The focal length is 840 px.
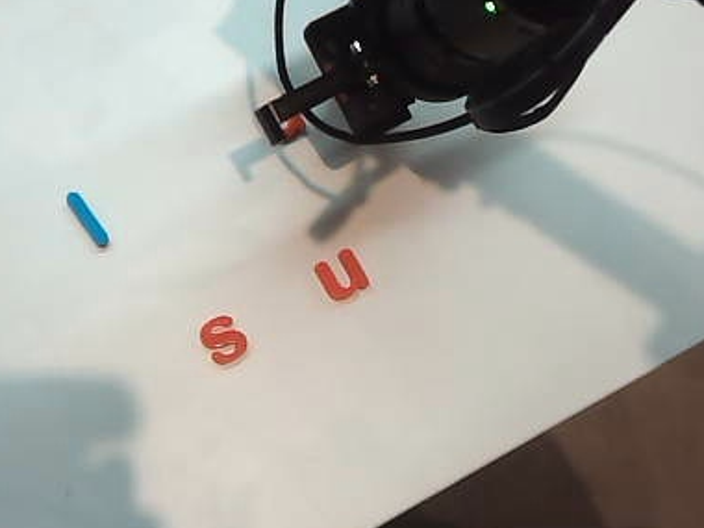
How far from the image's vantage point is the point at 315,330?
0.431 m

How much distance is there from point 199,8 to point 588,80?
0.228 meters

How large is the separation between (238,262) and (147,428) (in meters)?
0.094

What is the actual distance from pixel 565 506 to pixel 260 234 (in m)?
0.870

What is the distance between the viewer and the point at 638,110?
499mm

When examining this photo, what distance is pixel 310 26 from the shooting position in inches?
15.00

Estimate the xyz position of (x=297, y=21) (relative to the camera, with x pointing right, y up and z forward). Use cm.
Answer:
(-3.1, 13.7, 47.1)

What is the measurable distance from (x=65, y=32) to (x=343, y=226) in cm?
18.1

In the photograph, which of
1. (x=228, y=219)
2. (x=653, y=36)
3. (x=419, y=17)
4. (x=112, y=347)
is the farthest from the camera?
(x=653, y=36)

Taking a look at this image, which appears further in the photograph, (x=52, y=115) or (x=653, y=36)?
(x=653, y=36)

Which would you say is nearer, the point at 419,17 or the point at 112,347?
the point at 419,17

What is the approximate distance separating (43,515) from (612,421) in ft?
3.182

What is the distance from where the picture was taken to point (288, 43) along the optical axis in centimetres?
46.6

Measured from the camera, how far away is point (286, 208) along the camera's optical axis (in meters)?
0.443

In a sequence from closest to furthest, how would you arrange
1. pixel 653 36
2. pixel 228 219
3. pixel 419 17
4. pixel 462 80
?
pixel 419 17 → pixel 462 80 → pixel 228 219 → pixel 653 36

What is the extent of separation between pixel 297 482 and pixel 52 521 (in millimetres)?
114

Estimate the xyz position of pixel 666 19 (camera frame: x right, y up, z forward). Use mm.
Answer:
(190, 149, 518)

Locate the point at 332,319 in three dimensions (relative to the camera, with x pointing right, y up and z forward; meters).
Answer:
(-0.010, -0.029, 0.434)

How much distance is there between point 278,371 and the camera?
1.385 ft

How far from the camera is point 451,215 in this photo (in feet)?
1.510

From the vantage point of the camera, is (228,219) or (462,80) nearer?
(462,80)

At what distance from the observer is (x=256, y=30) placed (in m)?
0.465

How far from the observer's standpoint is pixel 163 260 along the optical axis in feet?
1.391
